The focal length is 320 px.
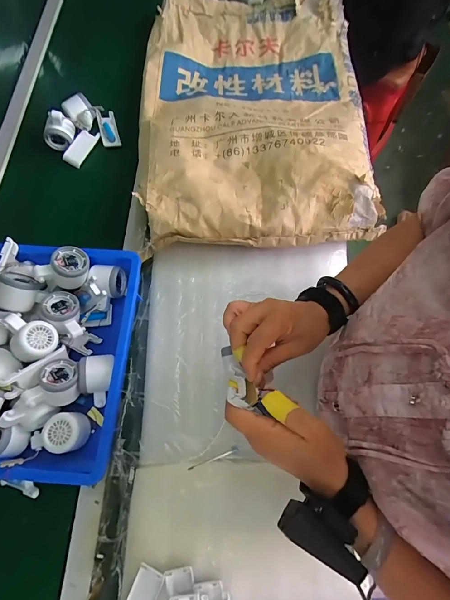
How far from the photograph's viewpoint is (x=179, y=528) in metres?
0.48

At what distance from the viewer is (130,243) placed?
0.66m

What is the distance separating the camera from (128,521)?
489 mm

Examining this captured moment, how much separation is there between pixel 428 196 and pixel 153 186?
44.0cm

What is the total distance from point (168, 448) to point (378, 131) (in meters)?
1.40

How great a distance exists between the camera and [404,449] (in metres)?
0.26

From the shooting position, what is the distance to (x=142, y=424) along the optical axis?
535mm

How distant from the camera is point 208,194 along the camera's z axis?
567mm

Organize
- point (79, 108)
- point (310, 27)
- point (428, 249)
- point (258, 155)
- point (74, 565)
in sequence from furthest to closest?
point (310, 27)
point (79, 108)
point (258, 155)
point (74, 565)
point (428, 249)

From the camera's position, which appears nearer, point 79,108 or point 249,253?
point 249,253

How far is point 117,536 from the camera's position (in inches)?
19.17

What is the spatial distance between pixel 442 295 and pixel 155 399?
1.471 ft

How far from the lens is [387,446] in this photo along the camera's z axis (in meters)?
0.27

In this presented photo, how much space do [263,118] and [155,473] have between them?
2.245 feet

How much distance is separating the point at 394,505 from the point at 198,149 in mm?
606

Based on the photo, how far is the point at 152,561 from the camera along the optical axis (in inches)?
18.33

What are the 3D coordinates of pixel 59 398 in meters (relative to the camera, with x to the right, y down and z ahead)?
(-0.260, 0.153, 0.498)

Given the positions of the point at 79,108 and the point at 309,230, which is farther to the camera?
the point at 79,108

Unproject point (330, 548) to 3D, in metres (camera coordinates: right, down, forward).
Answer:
(0.087, 0.205, 0.267)

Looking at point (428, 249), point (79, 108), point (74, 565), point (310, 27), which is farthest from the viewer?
point (310, 27)

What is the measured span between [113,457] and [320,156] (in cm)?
63.3

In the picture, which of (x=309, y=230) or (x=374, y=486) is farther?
(x=309, y=230)

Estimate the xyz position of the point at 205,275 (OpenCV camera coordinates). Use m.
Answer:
(-0.037, -0.048, 0.606)
